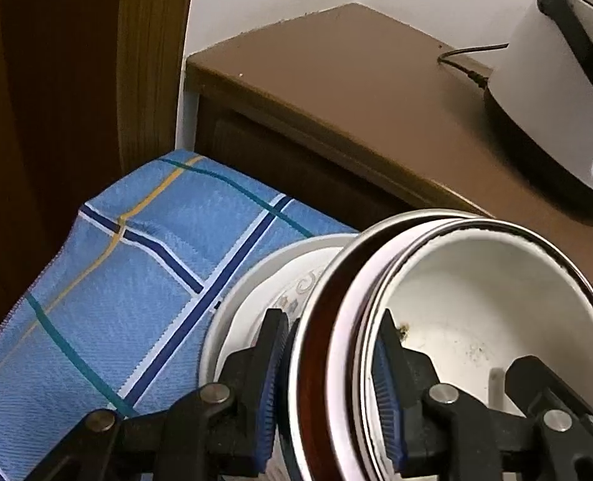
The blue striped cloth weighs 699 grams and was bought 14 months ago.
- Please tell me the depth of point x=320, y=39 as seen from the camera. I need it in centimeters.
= 37.4
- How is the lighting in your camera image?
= Fairly dim indoor lighting
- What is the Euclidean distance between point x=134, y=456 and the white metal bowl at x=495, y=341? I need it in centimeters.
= 13.7
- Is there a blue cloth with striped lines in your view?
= Yes, a blue cloth with white, navy, green and yellow lines is in view.
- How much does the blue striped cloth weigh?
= The blue striped cloth weighs 699 grams.
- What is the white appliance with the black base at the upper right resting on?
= It is resting on a brown wooden surface.
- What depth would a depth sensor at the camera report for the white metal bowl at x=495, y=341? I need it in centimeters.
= 13.9
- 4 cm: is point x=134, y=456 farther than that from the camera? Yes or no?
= Yes.
